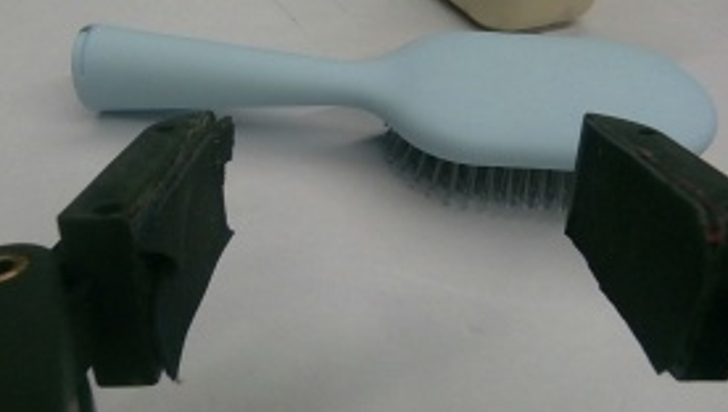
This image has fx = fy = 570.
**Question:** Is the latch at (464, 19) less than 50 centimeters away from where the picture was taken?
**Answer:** Latch not visible.

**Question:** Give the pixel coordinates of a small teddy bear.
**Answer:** No small teddy bear in this image.

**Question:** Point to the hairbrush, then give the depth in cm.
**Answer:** (404, 93), 19.3 centimeters

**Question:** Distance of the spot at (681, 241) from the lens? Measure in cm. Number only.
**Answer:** 8.0

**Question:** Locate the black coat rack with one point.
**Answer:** Not in view.

